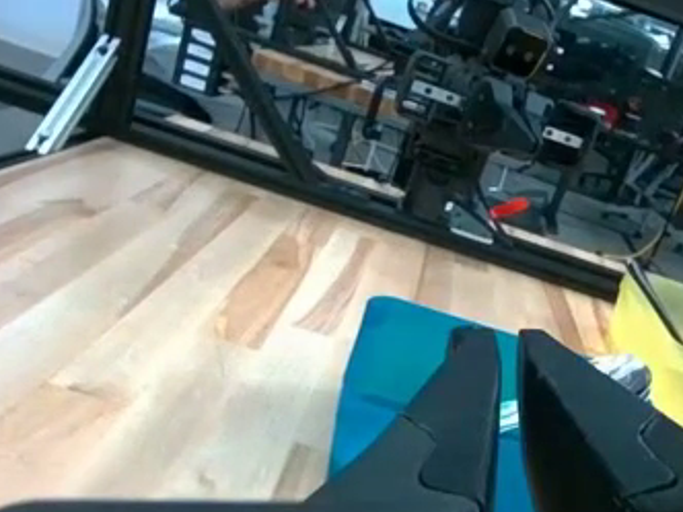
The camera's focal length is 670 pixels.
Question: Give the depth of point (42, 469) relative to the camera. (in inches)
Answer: 12.6 inches.

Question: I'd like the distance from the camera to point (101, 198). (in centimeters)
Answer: Its depth is about 61.8 centimeters.

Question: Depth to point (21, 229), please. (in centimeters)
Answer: Approximately 52.6 centimeters.

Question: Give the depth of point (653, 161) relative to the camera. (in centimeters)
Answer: 429.8 centimeters, roughly.

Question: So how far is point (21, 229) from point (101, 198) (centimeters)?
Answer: Best guess: 10.0 centimeters.

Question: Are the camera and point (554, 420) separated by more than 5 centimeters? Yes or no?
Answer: yes

